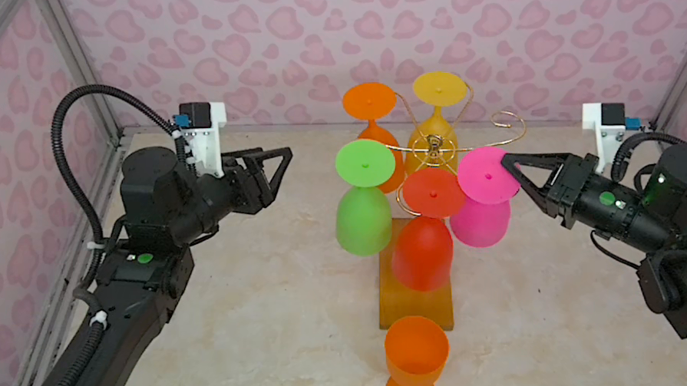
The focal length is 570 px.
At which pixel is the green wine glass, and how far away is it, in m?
(361, 209), 0.771 m
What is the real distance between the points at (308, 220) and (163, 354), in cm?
33.9
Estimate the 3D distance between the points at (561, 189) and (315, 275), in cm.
51.3
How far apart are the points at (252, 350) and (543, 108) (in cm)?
77.8
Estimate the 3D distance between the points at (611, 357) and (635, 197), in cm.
41.0
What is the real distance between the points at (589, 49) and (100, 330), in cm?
99.5
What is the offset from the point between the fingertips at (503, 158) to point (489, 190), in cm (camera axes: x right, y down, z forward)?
-2.2, 3.8, -1.7
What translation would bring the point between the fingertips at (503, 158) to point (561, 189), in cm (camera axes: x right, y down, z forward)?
4.1, 3.6, -8.0
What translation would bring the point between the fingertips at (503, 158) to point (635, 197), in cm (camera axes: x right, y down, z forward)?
12.0, 4.4, -8.0
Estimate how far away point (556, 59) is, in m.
1.15
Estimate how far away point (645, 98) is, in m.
1.22
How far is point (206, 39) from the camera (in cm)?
109.9
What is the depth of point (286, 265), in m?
1.02
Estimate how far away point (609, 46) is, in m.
1.12
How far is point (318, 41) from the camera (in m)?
1.10
